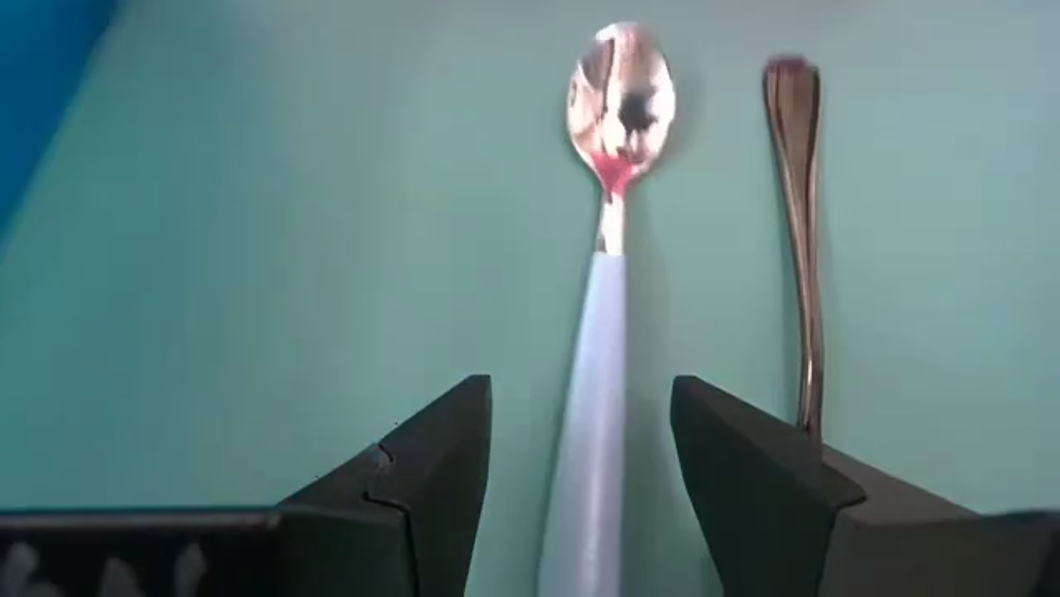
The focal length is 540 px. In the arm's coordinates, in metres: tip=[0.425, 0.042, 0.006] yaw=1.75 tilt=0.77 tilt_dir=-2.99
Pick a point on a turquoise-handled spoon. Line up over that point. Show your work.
Turquoise-handled spoon: pixel (592, 382)
Spot straight below the gripper: (580, 404)
Gap right in the image ≈ 0.003 m
Gap up in the image ≈ 0.005 m
Image right, in the arm's axes = (cos(yaw), sin(yaw)) = (cos(1.75), sin(1.75)) = (-0.178, 0.984)
Image up, in the arm's axes = (-sin(yaw), cos(yaw)) = (-0.984, -0.178)
Move = gap right × image right + gap up × image up = 0.003 × (-0.178, 0.984) + 0.005 × (-0.984, -0.178) = (-0.005, 0.002) m
Target = tip + move = (0.425, 0.042) + (-0.005, 0.002) = (0.420, 0.044) m
Distance to move = √((-0.005)² + 0.002²) = 0.005 m
Lined up already (within 0.02 m)? 0.005 < 0.02, so yes
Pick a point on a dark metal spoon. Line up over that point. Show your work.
Dark metal spoon: pixel (802, 249)
Spot straight below the gripper: (580, 404)
Gap right in the image ≈ 0.058 m
Gap up in the image ≈ 0.040 m
Image right, in the arm's axes = (cos(yaw), sin(yaw)) = (cos(1.75), sin(1.75)) = (-0.178, 0.984)
Image up, in the arm's axes = (-sin(yaw), cos(yaw)) = (-0.984, -0.178)
Move = gap right × image right + gap up × image up = 0.058 × (-0.178, 0.984) + 0.040 × (-0.984, -0.178) = (-0.050, 0.050) m
Target = tip + move = (0.425, 0.042) + (-0.050, 0.050) = (0.375, 0.092) m
Distance to move = √((-0.050)² + 0.050²) = 0.071 m
Lined up already (within 0.02 m)? 0.071 ≥ 0.02, so no
